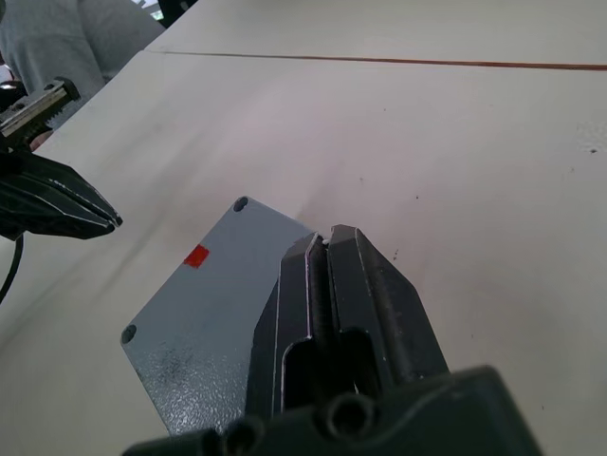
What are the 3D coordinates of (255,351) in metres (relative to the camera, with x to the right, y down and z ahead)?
(-0.009, 0.023, 0.067)

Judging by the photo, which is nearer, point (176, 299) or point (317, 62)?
point (176, 299)

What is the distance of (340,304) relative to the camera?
0.066 meters

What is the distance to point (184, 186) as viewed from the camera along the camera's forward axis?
24.0 cm

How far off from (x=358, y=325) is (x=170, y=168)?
0.231m

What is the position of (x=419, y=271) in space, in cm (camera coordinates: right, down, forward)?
(4.7, 1.9, 15.4)

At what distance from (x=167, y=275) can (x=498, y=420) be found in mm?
180

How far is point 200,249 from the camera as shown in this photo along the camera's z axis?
0.140 meters

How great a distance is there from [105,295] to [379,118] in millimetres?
184

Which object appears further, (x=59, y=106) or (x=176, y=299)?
(x=59, y=106)

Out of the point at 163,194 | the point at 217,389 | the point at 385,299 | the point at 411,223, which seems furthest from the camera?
the point at 163,194

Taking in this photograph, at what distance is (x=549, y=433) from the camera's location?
110 mm

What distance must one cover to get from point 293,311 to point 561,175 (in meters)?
0.158

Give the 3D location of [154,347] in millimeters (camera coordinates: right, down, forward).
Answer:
(-48, 38, 117)

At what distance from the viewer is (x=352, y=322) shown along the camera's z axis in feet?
0.203

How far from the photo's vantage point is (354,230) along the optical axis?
3.42 inches

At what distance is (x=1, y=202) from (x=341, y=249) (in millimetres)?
172

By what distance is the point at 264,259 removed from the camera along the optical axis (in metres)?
0.127

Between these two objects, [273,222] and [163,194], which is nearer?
[273,222]

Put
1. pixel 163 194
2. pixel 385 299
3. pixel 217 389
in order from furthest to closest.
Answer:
pixel 163 194
pixel 217 389
pixel 385 299

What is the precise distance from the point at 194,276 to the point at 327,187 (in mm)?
93

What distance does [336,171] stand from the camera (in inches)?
8.10

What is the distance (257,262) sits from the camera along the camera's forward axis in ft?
0.417
